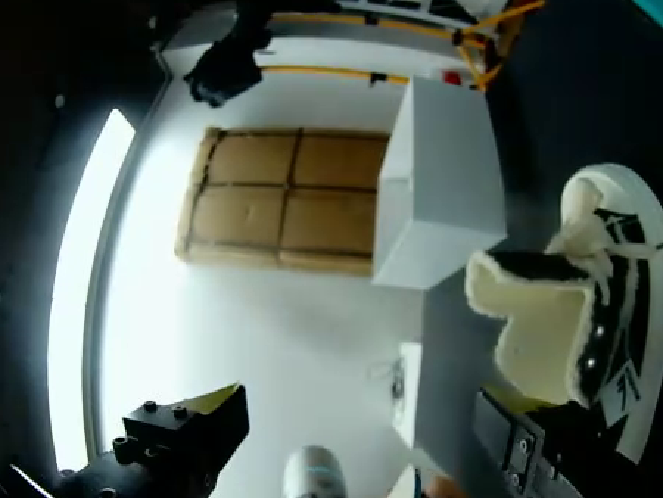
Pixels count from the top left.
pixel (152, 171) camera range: 1.8 m
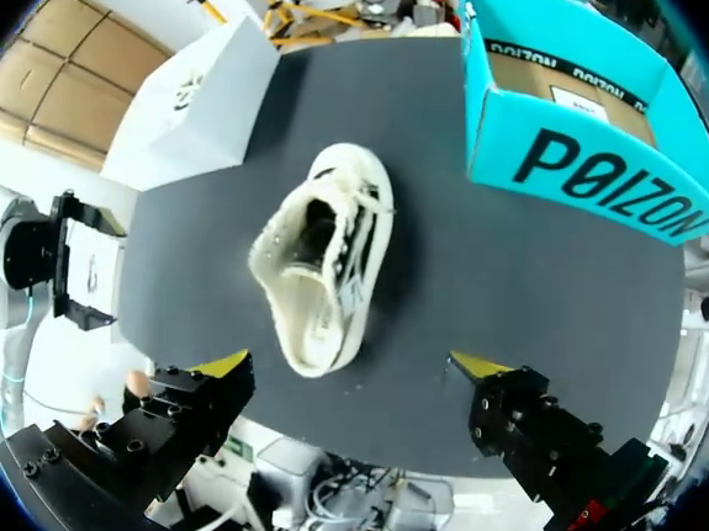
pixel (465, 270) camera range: 0.3 m
